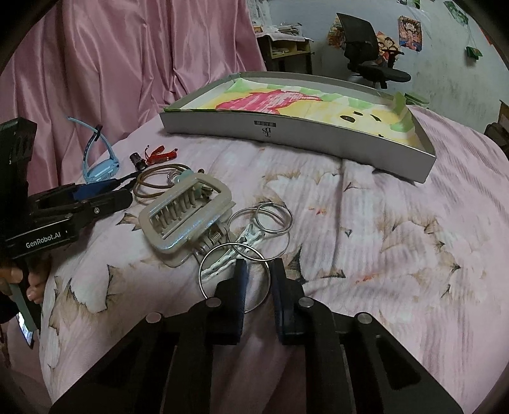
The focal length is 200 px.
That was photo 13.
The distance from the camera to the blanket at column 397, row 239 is 10.6 centimeters.
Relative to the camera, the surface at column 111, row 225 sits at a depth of 11.9 centimeters.
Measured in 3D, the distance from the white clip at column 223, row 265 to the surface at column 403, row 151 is 17.7 centimeters.
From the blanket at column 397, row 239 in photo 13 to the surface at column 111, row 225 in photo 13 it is 20.6 centimeters.
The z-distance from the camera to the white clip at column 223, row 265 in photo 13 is 11.3 centimeters.
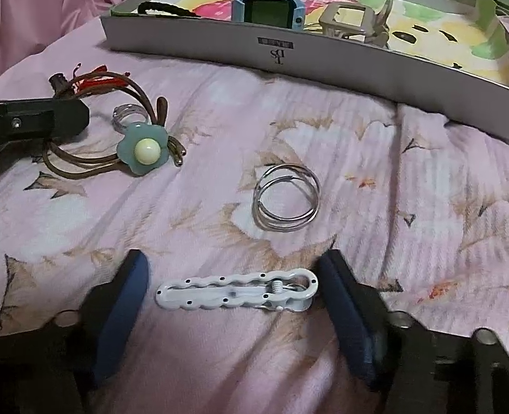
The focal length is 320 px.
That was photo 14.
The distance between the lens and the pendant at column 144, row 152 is 12.9 centimeters.
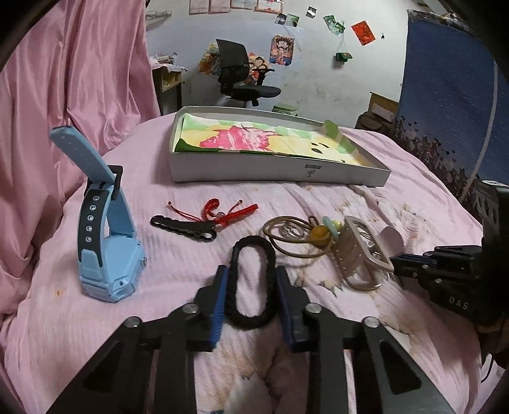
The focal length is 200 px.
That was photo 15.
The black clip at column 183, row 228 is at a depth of 14.6 centimeters.
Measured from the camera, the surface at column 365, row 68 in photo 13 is 96.9 centimeters away.
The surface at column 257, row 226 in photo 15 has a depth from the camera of 15.7 centimeters.
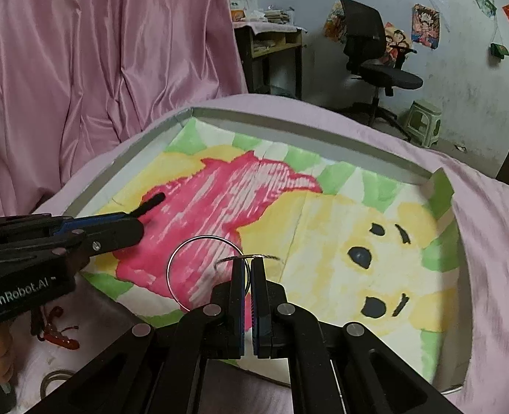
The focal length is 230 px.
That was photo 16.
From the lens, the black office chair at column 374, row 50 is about 109.4 centimeters away.
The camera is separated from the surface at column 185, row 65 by 67.8 centimeters.
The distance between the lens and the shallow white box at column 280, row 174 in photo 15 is 21.6 centimeters.
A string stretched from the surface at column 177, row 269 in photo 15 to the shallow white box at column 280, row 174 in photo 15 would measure 15.3 centimeters.
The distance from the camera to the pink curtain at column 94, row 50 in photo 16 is 44.3 centimeters.
